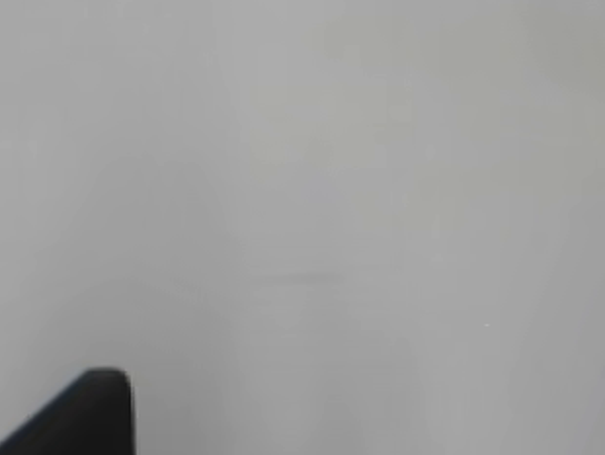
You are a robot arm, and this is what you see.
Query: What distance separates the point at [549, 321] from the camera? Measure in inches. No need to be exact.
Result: 15
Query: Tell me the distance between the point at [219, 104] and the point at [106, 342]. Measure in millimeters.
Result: 134
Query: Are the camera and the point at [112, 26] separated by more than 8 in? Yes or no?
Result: yes
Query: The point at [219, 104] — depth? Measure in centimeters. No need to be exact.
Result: 47
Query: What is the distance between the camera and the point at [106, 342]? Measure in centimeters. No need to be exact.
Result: 39
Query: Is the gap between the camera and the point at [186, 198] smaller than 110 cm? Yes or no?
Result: yes
